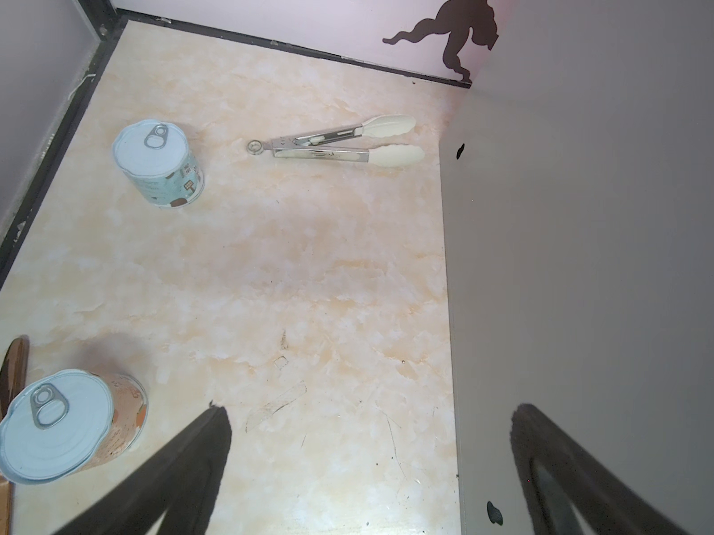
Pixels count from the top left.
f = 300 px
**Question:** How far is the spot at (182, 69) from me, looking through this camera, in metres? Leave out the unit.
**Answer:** 0.454

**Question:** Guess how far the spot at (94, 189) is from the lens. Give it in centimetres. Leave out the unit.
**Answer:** 37.2

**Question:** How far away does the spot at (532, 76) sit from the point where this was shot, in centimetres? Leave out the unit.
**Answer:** 27.1

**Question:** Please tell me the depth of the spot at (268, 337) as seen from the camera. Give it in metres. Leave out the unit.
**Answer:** 0.348

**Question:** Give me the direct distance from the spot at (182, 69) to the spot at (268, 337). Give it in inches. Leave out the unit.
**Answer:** 16.0

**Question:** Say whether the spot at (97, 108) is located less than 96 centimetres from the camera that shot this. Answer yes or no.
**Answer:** Yes

